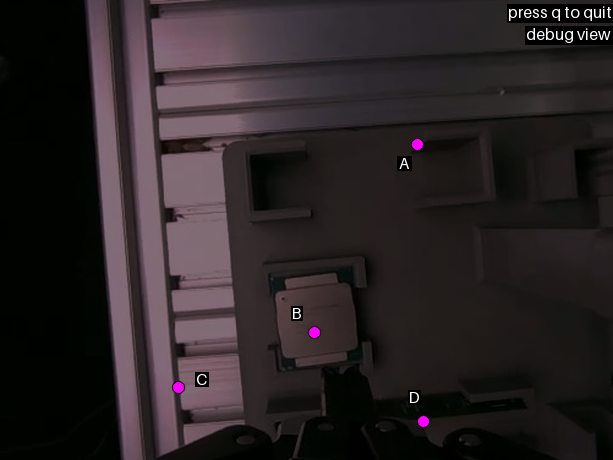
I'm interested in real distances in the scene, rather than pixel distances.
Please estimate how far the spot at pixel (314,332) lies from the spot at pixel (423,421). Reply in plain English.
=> That's roughly 7.3 centimetres.
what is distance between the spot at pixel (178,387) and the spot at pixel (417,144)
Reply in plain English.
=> My estimate is 19.5 centimetres.
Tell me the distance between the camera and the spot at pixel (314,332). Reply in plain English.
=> About 26.4 centimetres from the camera.
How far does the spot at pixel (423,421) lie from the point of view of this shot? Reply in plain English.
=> I'd estimate 25.1 centimetres.
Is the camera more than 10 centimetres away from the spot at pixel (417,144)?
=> Yes
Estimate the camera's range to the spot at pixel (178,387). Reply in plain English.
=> I'd estimate 28.8 centimetres.
